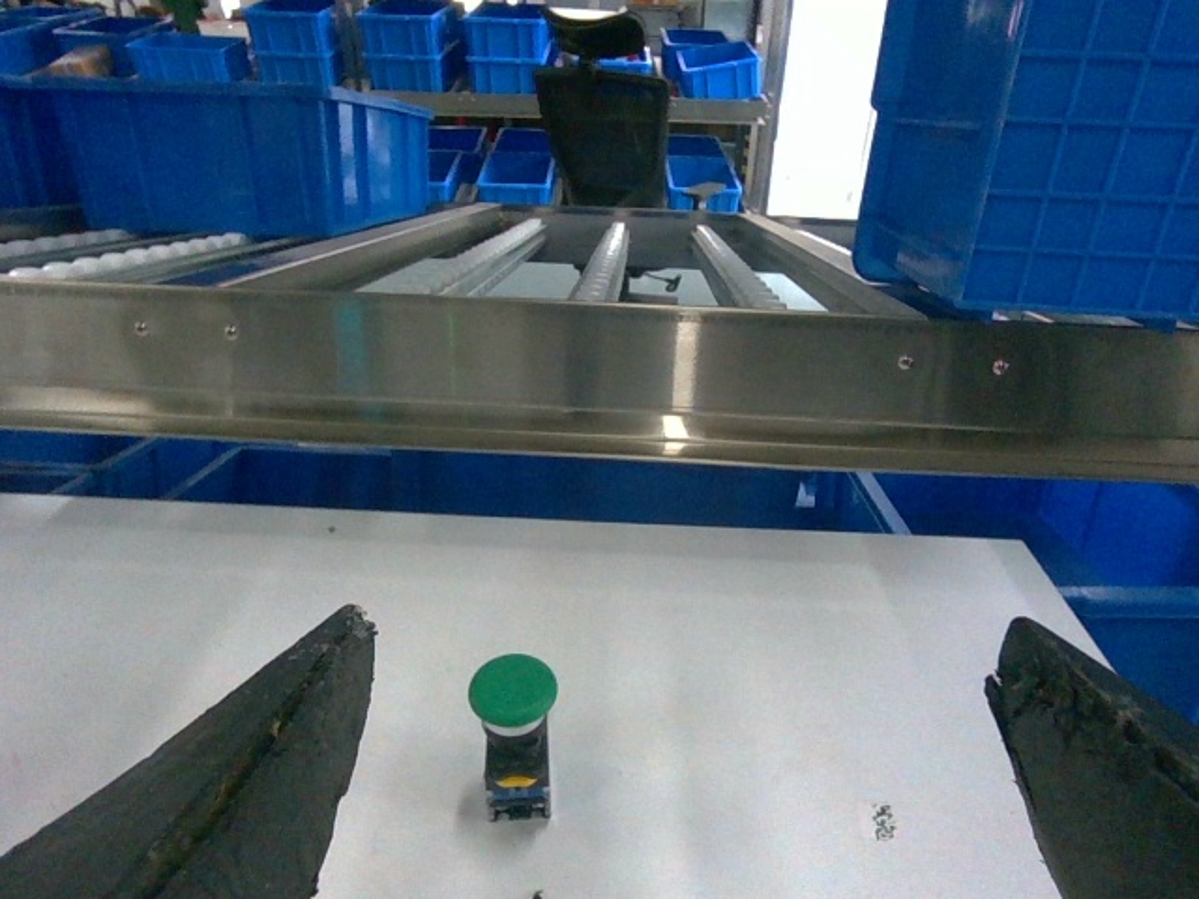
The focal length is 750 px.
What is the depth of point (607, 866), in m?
0.328
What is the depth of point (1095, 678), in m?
0.084
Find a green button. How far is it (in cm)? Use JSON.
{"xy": [514, 688], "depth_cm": 31.8}
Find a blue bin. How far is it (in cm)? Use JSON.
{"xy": [293, 160], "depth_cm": 88.0}
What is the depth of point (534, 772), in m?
0.326
